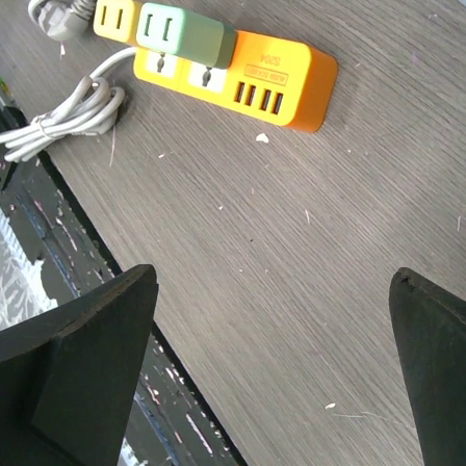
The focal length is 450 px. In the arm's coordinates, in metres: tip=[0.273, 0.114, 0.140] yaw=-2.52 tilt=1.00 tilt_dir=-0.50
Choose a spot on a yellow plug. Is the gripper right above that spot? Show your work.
Yellow plug: at (117, 13)
Where the gripper would land: (400, 250)
Offset right in the image ~ -0.157 m
Offset up in the image ~ 0.147 m
Image right, in the arm's axes = (cos(yaw), sin(yaw)) = (cos(-2.52), sin(-2.52)) = (-0.813, -0.582)
Image up, in the arm's axes = (-sin(yaw), cos(yaw)) = (0.582, -0.813)
Move = offset right * image right + offset up * image up = -0.157 * (-0.813, -0.582) + 0.147 * (0.582, -0.813) = (0.213, -0.028) m
Target = tip + move = (0.273, 0.114) + (0.213, -0.028) = (0.486, 0.086) m
Length of the move = sqrt(0.213**2 + (-0.028)**2) = 0.215 m
Lined up (within 0.02 m)? 0.215 >= 0.02, so no
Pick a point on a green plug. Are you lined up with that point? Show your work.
Green plug: at (181, 33)
Where the gripper would land: (400, 250)
Offset right in the image ~ -0.098 m
Offset up in the image ~ 0.121 m
Image right, in the arm's axes = (cos(yaw), sin(yaw)) = (cos(-2.52), sin(-2.52)) = (-0.813, -0.582)
Image up, in the arm's axes = (-sin(yaw), cos(yaw)) = (0.582, -0.813)
Move = offset right * image right + offset up * image up = -0.098 * (-0.813, -0.582) + 0.121 * (0.582, -0.813) = (0.150, -0.041) m
Target = tip + move = (0.273, 0.114) + (0.150, -0.041) = (0.423, 0.073) m
Length of the move = sqrt(0.150**2 + (-0.041)**2) = 0.156 m
Lined up (within 0.02 m)? 0.156 >= 0.02, so no
